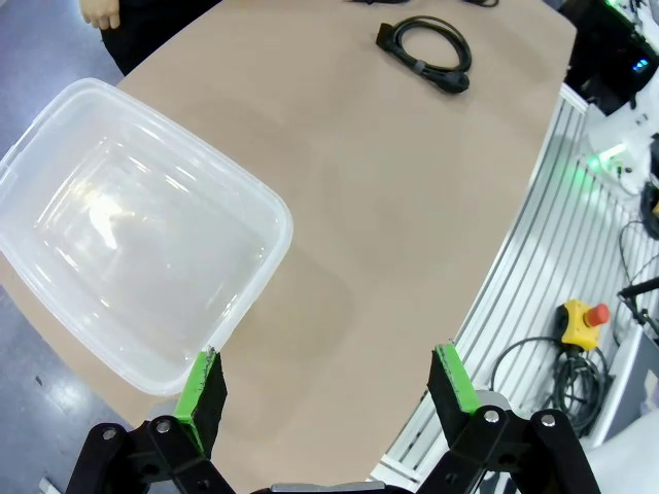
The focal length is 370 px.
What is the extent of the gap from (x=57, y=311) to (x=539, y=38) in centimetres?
95.7

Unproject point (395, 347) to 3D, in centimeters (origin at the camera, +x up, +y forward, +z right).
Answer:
(-11.0, 42.2, 7.8)

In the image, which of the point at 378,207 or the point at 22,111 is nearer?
the point at 378,207

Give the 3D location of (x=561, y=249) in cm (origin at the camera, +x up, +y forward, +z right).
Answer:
(0.7, 66.3, 47.8)

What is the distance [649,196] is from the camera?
72.9cm

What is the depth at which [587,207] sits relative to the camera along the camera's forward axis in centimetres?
70.3

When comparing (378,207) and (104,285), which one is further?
(378,207)

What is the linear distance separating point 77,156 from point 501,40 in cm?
76.8

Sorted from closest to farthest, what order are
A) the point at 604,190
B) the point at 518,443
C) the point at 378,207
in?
the point at 518,443 < the point at 378,207 < the point at 604,190

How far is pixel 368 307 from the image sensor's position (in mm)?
430

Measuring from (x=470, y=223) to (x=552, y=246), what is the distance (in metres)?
0.32

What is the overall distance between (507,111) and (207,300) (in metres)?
0.55

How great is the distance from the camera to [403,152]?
49.3 cm

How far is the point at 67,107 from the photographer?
335 millimetres

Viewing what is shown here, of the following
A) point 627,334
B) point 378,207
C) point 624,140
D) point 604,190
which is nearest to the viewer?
point 378,207

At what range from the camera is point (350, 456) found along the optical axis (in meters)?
0.38

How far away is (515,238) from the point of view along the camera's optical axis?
0.65 m

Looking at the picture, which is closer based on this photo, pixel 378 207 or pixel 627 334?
pixel 378 207

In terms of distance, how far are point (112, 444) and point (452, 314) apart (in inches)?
16.55

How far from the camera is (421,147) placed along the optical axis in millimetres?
500

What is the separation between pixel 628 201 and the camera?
2.374 ft

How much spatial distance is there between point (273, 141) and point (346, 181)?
110 mm

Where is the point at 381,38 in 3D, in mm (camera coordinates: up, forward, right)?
(345, 527, 84)
